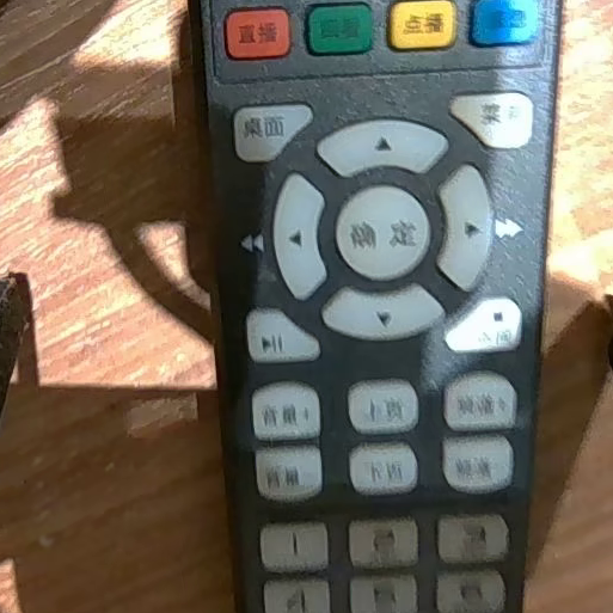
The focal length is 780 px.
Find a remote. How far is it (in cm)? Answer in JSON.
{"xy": [377, 7], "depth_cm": 9.7}
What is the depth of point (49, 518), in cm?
14.1
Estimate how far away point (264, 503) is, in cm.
11.8
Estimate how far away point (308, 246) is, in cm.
10.6
